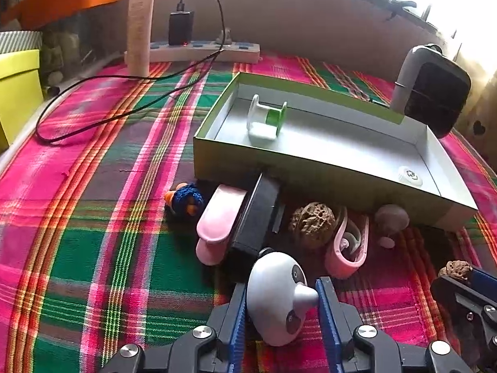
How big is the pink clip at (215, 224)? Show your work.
Physical span ≈ 4.6 cm
Edges: (202, 263), (229, 186)
Apparent span = √((229 − 202)² + (263 − 186)²) = 82 px
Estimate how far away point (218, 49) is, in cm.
34.0
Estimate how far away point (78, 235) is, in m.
0.122
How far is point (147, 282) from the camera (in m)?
0.119
